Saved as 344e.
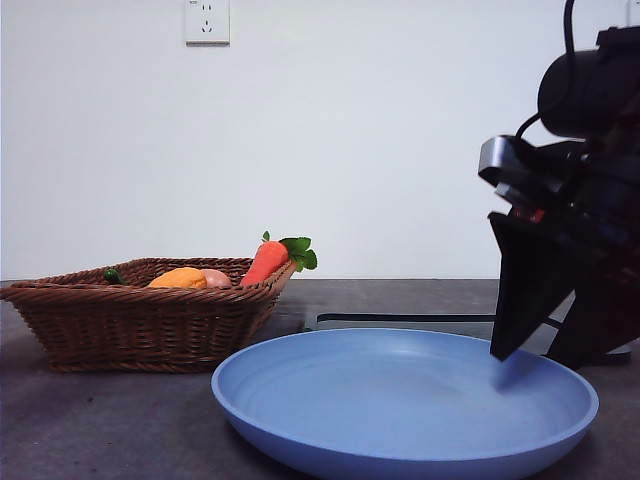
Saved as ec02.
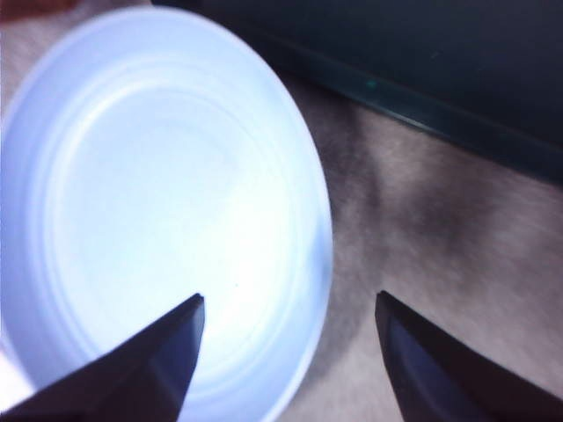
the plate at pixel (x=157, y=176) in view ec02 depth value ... 7.6 inches.
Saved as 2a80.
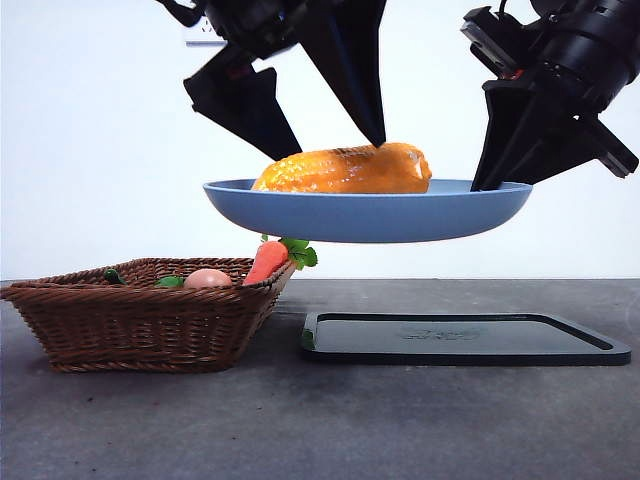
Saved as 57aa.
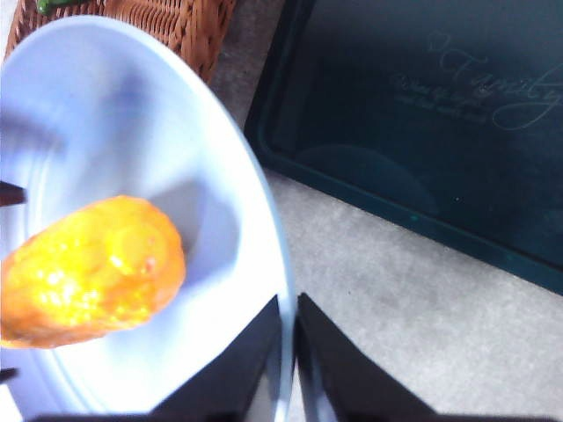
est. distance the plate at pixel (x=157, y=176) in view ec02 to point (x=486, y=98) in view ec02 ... 5.6 inches.
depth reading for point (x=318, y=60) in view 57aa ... 9.9 inches.
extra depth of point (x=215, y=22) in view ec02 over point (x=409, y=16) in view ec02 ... 1.4 inches.
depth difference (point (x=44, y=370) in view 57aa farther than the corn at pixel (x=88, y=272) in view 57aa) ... 3.2 inches.
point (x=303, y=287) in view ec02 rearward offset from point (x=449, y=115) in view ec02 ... 0.9 inches.
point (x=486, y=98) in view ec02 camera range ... 5.2 inches.
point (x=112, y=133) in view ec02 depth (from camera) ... 8.0 inches.
